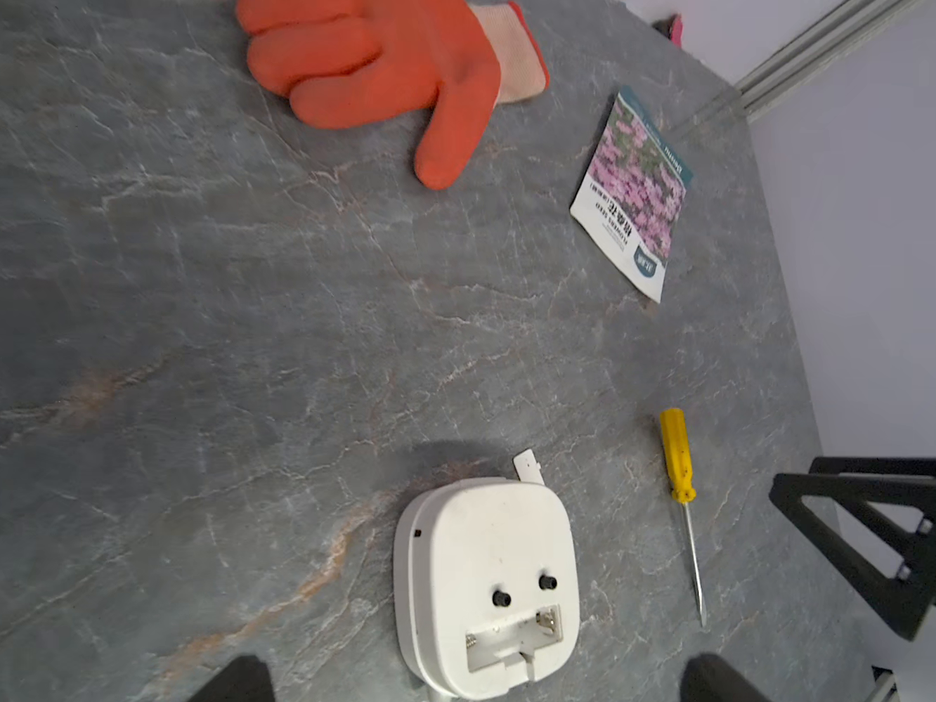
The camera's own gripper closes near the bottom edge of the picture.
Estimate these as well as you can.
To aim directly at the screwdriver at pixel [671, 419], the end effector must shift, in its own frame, down.
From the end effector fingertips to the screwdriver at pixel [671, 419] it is 316 mm.
